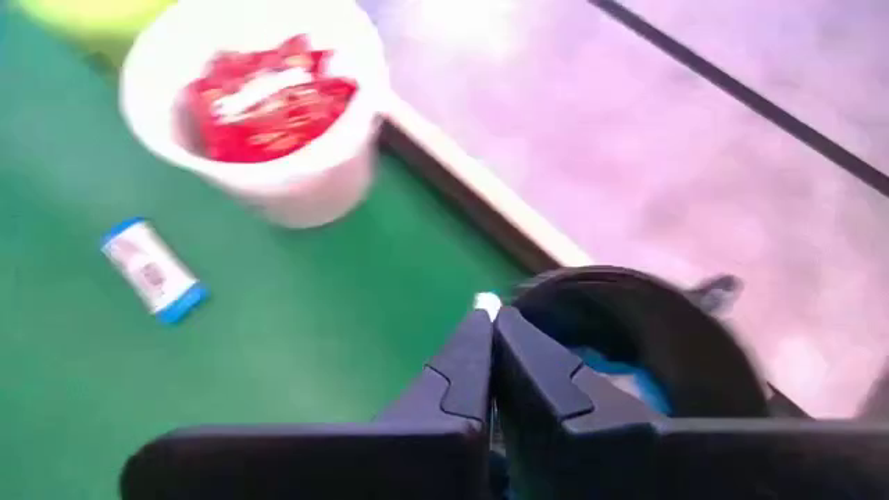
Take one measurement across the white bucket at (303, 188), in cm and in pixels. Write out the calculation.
Actual span ~ 14.4 cm
Edge pixels: (124, 113), (378, 113)
Apparent span = 378 - 124 = 254 px
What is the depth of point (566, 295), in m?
0.24
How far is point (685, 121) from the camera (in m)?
1.46
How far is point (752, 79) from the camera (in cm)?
153.9
